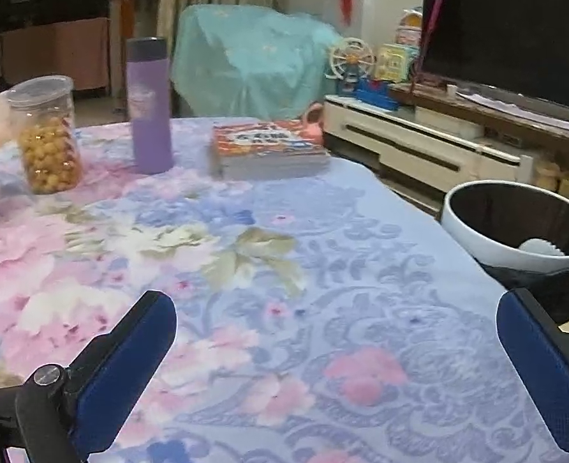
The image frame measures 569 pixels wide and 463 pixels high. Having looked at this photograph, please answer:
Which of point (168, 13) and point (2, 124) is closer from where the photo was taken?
point (2, 124)

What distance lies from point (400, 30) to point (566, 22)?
1011mm

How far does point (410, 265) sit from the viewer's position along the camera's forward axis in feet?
1.15

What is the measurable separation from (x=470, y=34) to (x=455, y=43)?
87 mm

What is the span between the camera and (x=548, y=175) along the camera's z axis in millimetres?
1145

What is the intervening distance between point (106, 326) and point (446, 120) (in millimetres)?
1506

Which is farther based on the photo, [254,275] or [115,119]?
[115,119]

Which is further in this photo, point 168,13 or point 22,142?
point 168,13

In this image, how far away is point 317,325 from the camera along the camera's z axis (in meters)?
0.29

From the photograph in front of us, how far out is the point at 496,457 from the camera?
180 millimetres

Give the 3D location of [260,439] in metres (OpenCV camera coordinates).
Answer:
(-0.017, 0.120, 0.205)

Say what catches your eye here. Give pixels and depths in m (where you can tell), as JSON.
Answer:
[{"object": "bin", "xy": [524, 236]}, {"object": "flowered tablecloth", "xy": [199, 271], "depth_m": 0.345}]

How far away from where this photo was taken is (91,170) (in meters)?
0.56

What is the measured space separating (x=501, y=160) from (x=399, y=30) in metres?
1.04

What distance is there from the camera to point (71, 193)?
0.49 metres

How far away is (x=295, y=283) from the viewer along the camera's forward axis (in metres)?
0.34

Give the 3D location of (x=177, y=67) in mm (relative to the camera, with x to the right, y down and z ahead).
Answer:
(-724, -1036, 2343)

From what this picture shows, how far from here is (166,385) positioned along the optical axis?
0.786 ft
